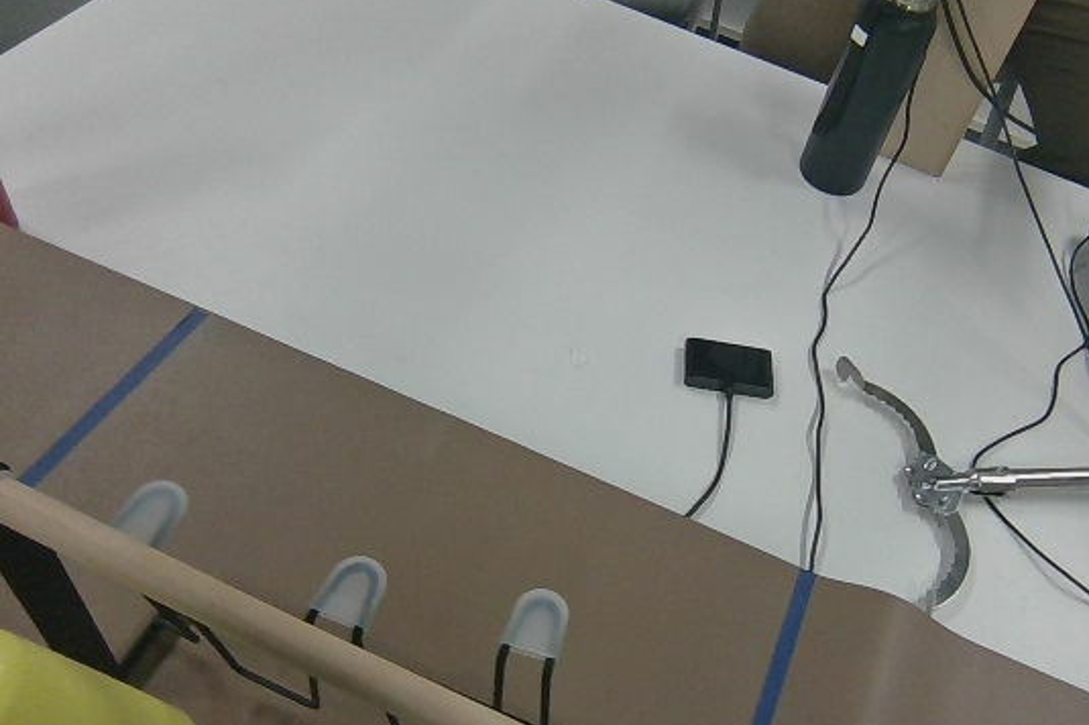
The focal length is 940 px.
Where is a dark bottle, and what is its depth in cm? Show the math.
Position in the image: (866, 80)
Opposite edges: (841, 57), (910, 88)
Apparent size = √((910 - 841)² + (88 - 57)²) = 76 px
Real size ≈ 6.9 cm
Depth = focal length · real size / apparent size = 940 · 6.9 / 76 = 85.3 cm
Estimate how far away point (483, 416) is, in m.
0.699
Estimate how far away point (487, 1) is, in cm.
102.7
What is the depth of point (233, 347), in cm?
56.5
